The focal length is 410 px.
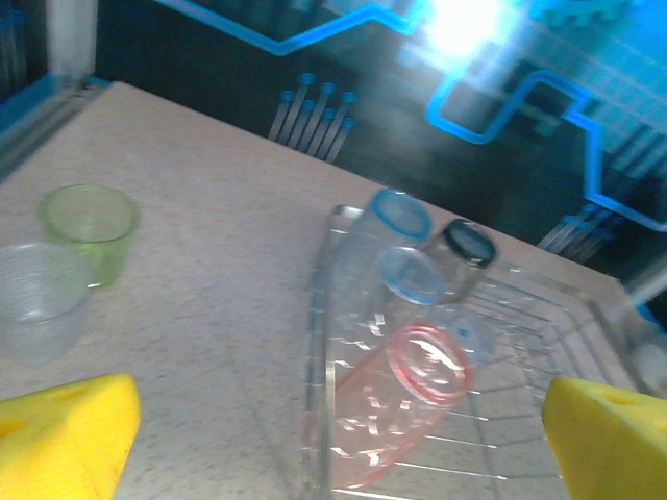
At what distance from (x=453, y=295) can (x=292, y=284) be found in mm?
190

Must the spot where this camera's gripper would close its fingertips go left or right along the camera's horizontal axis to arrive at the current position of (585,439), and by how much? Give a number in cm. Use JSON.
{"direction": "right", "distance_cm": 4.8}

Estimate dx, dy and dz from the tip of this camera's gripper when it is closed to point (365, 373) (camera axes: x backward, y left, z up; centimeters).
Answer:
(-19.5, -2.1, -5.4)

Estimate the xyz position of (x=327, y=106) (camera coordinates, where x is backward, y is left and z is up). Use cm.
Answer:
(-67.5, 0.9, 23.8)

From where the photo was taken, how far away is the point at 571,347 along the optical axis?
2.149ft

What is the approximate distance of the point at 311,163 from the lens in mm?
714

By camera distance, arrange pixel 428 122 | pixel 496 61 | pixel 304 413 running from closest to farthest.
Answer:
1. pixel 304 413
2. pixel 496 61
3. pixel 428 122

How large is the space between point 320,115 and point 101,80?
0.355m

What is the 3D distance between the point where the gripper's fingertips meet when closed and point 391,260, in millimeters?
249

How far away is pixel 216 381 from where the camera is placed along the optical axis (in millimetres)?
372

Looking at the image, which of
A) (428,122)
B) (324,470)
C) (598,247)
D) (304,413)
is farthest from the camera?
(598,247)

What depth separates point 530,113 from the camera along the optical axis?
2.229 feet

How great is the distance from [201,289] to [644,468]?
419mm

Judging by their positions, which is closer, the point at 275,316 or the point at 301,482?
the point at 301,482

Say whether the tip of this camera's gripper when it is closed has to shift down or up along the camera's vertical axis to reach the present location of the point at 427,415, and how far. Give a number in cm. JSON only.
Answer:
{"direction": "down", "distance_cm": 7.3}

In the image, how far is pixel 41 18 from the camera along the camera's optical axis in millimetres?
533

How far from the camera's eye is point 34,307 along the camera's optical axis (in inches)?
13.30

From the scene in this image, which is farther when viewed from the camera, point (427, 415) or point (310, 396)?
point (310, 396)

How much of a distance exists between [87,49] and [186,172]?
0.266 metres

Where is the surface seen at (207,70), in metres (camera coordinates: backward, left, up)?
(-0.638, 0.199, 0.284)

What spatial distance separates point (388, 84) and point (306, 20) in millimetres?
157

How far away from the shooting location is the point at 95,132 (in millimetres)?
535

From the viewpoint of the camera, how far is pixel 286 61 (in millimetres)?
629

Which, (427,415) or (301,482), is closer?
(427,415)

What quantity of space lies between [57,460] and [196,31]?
0.662 metres

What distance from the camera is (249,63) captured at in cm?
63.0

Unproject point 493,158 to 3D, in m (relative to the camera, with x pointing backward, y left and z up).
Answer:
(-0.737, -0.292, 0.165)
